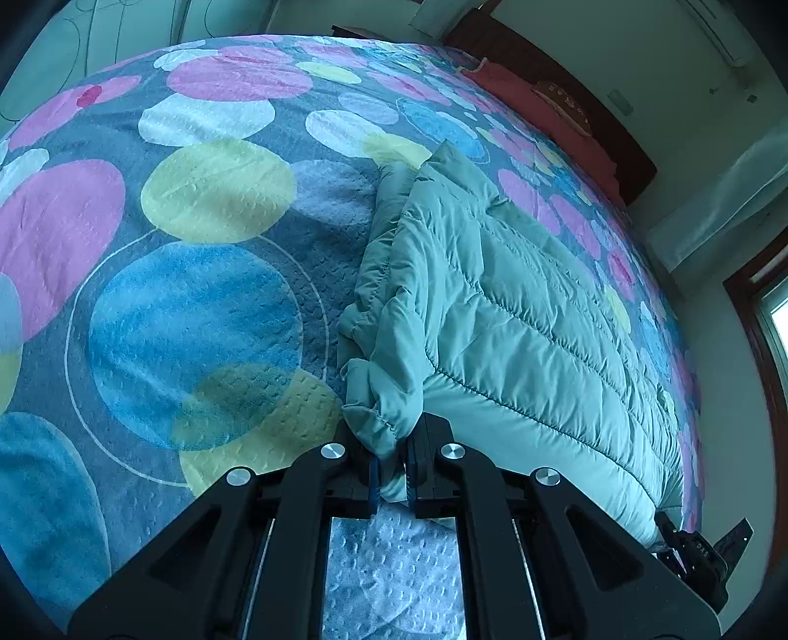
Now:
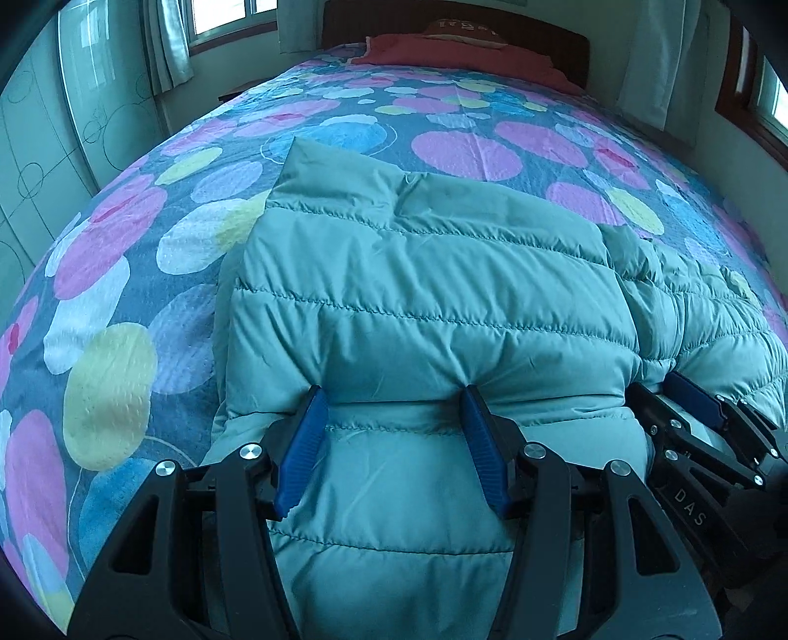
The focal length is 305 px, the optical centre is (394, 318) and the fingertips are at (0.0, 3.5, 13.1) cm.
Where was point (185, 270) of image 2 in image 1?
[333, 146]
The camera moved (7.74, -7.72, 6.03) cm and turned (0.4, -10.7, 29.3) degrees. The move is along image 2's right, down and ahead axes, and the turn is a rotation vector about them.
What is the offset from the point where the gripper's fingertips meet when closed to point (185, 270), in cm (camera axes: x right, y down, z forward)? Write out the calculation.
Same point in image 1: (333, 146)
Lens distortion: too large to triangulate
Estimated depth ≈ 18.2 cm
Right of the camera ≈ -15.2 cm
Down from the camera ≈ -3.5 cm
From the fingertips = (right, down, depth) - fingertips = (-15.2, -3.5, 18.2) - (0.0, 3.5, 13.1) = (-15.2, -7.0, 5.1) cm
Between the fingers? no
